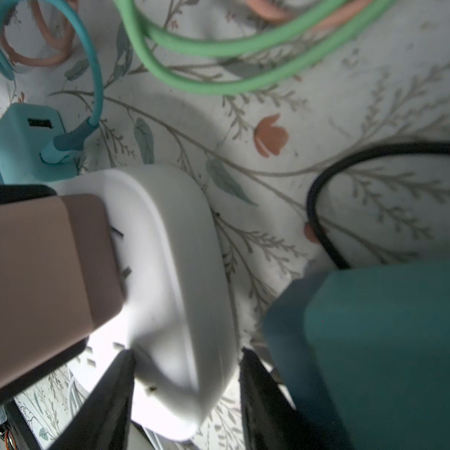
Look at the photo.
Prompt: If the robot clears objects from right to left in the image, which does it pick first, the white socket at pixel (176, 253) or the pink plug at pixel (8, 288)?
Response: The white socket

Prompt: To stack the white socket at pixel (176, 253) on top of the pink plug at pixel (8, 288), which way across the picture must the white socket at pixel (176, 253) be moved, left or right?
Response: Left

